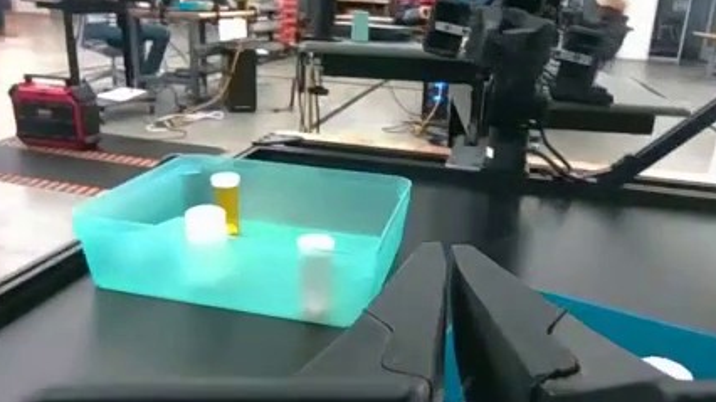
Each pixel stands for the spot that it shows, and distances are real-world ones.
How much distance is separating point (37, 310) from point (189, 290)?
102 mm

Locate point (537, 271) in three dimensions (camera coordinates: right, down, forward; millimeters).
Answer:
(141, 55, 421)

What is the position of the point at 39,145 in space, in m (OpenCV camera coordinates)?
(-1.709, -0.303, 3.041)

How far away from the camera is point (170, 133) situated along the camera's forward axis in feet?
10.436

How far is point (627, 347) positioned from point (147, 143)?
10.001 feet

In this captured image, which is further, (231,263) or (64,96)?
(64,96)

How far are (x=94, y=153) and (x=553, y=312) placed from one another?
3141 mm

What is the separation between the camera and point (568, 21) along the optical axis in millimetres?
518

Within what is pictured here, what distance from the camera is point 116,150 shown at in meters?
2.947

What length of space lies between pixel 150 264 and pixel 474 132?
38.6cm

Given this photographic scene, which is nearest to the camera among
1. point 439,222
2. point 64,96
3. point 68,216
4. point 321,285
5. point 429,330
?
point 429,330

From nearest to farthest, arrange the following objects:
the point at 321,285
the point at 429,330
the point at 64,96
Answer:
the point at 429,330, the point at 321,285, the point at 64,96

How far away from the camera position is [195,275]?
410 millimetres

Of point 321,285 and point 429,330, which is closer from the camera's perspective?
point 429,330

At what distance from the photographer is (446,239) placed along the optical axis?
473 millimetres

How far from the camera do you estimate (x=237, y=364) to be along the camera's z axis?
34.0 cm

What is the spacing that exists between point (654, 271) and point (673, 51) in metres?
3.679

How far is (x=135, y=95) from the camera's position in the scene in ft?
11.811

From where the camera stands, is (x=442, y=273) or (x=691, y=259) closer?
(x=442, y=273)

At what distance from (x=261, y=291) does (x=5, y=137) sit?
3.339 meters

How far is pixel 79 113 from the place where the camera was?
303.2 centimetres

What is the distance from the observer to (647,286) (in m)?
0.397

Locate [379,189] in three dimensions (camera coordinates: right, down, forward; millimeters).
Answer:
(20, -11, 497)
